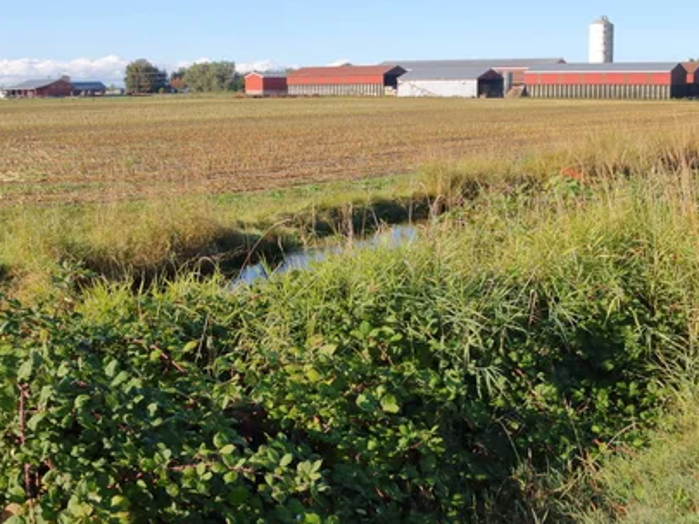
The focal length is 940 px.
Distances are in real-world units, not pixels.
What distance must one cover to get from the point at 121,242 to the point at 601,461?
859 centimetres

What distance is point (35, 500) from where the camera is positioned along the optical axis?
432cm

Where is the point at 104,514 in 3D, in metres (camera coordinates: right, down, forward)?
(-1.08, 1.12, 4.24)

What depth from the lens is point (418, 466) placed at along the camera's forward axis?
592cm

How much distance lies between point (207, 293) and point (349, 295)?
1.06m

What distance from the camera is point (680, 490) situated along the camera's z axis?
528 centimetres

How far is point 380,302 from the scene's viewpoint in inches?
277

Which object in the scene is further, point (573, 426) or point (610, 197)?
point (610, 197)

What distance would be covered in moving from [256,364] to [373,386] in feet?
2.57

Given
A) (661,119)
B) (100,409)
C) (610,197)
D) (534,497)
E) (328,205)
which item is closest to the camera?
(100,409)

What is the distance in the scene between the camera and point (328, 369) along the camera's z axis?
5.96 m

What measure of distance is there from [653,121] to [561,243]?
3785cm

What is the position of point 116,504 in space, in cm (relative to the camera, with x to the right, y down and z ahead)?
(-105, 110, 432)

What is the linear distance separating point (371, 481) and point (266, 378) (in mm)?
913

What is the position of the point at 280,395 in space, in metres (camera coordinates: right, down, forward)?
(-0.41, 0.80, 5.65)

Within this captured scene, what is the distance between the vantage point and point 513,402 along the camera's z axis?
678 cm

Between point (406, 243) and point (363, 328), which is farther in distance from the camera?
point (406, 243)

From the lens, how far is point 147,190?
68.9ft

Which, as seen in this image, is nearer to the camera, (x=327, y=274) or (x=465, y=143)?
(x=327, y=274)

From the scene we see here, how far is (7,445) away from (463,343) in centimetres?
332

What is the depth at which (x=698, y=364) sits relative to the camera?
7432 mm

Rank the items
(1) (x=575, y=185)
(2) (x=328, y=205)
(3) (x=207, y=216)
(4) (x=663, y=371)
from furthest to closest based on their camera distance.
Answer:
(2) (x=328, y=205) → (3) (x=207, y=216) → (1) (x=575, y=185) → (4) (x=663, y=371)

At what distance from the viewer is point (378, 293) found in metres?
7.05
